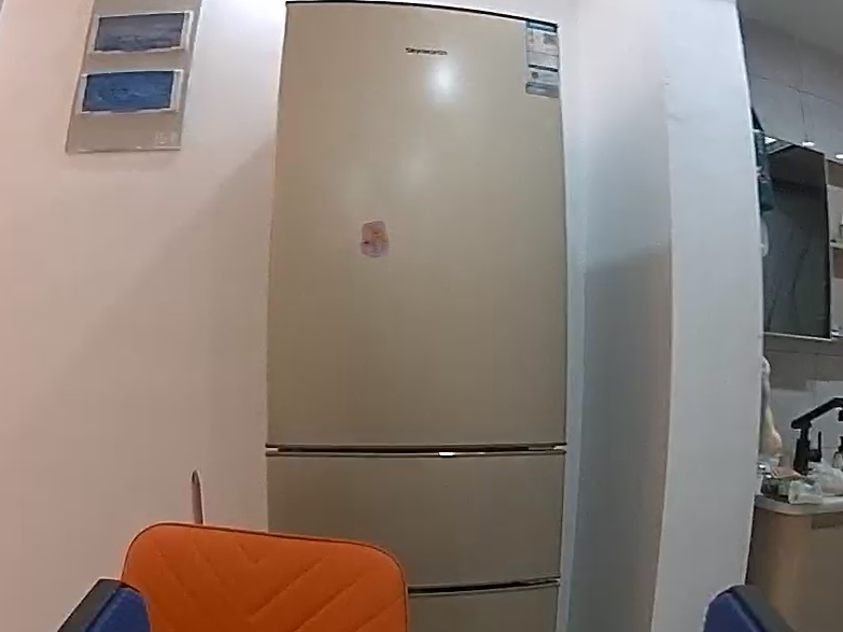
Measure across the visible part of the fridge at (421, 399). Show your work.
Real size ≈ 50.9 cm
Edges: (268, 397), (564, 401)
Apparent size = sqrt((564 - 268)^2 + (401 - 397)^2) = 296 px
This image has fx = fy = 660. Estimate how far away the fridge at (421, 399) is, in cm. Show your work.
Depth = focal length * real size / apparent size = 660 * 50.9 / 296 = 113.5 cm
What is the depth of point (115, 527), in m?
1.519
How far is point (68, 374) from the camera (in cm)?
148.6
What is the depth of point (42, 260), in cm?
146.3
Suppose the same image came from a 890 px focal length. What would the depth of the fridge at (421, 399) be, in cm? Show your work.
Depth = focal length * real size / apparent size = 890 * 50.9 / 296 = 153.0 cm
